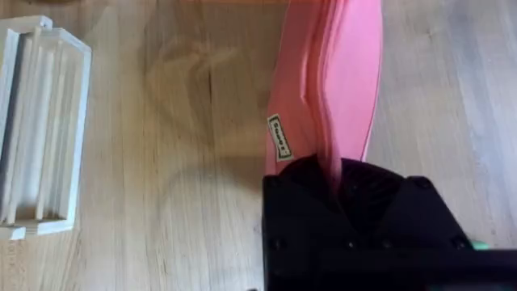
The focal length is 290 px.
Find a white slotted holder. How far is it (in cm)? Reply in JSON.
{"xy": [40, 129], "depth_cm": 27.4}
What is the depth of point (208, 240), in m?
0.27
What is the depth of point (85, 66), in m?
0.30
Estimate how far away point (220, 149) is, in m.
0.28
